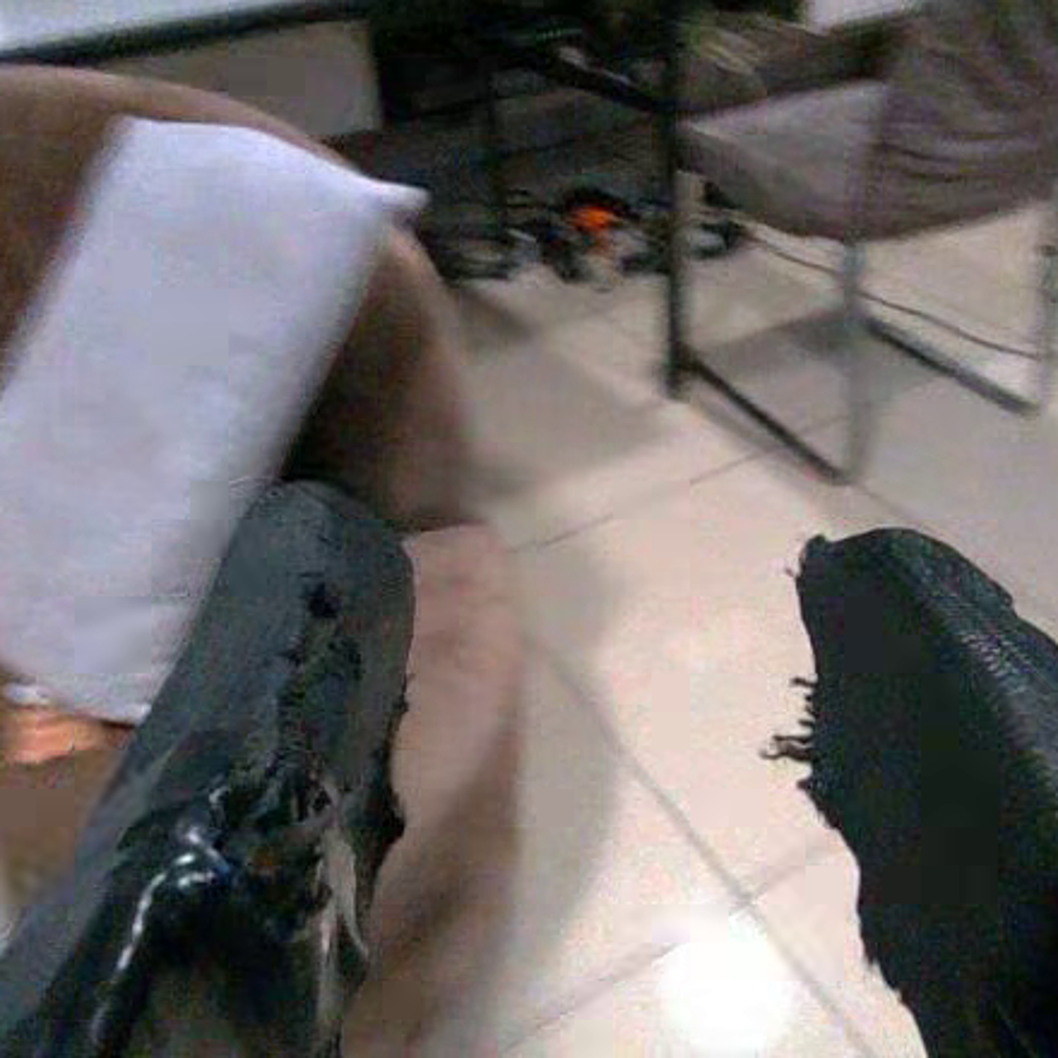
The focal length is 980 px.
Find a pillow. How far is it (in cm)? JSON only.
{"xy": [63, 539], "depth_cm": 62.1}
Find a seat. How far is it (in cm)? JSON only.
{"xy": [1008, 78], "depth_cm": 105.6}
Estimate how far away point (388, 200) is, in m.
0.645
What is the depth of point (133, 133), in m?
0.743
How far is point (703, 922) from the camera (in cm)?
89.0
